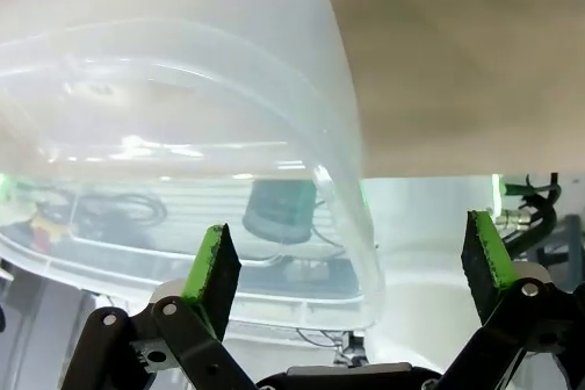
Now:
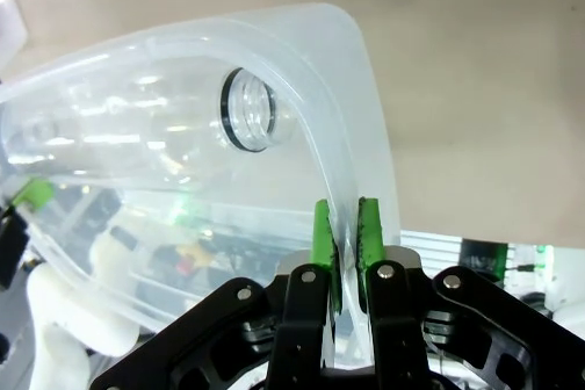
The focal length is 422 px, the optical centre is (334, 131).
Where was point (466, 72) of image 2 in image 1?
out of view
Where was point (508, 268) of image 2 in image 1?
[321, 202]
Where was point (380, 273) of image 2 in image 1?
on the gripper
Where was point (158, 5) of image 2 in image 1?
out of view
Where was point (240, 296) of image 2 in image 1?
on the gripper
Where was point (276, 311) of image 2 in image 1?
on the gripper
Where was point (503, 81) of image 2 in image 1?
out of view
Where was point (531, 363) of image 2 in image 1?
on the gripper
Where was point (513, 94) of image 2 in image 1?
out of view
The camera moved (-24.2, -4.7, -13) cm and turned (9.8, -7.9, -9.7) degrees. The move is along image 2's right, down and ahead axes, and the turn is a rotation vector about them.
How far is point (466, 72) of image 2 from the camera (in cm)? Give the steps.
Same point in image 1: out of view, so can't triangulate
Depth by eye: about 31.9 cm
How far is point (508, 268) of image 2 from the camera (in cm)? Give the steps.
Same point in image 1: (321, 202)
Lens distortion: too large to triangulate
Depth by eye: about 59.4 cm
